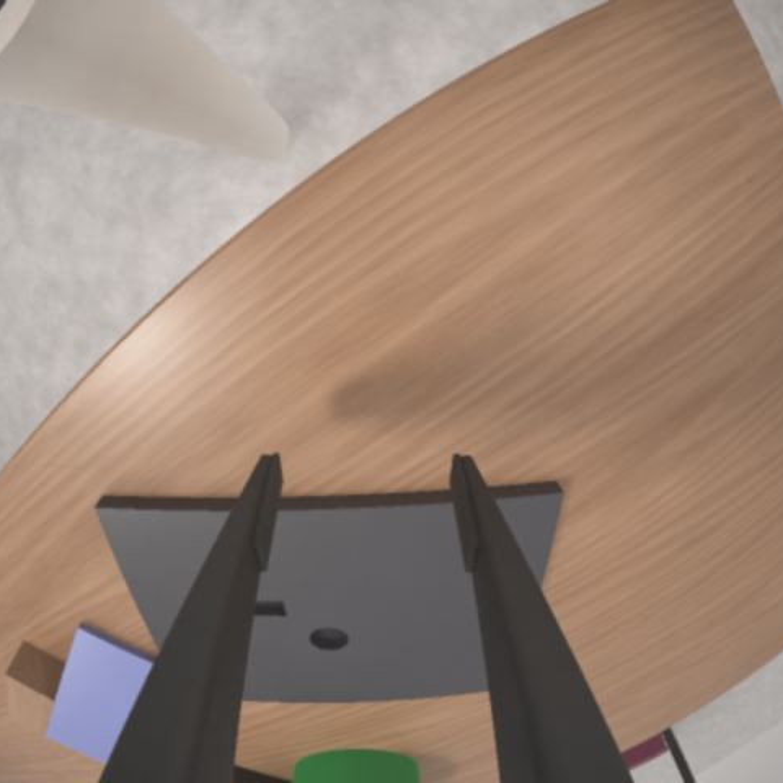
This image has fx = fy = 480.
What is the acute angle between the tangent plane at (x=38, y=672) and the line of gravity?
0°.
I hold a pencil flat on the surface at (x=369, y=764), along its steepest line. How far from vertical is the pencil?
0°.
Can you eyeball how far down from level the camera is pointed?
66°.
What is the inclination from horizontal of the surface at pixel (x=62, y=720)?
26°.
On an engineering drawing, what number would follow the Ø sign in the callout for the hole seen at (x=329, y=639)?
21mm.
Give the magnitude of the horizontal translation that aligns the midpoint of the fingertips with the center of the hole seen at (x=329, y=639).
126mm.
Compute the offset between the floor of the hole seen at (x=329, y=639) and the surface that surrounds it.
8mm.
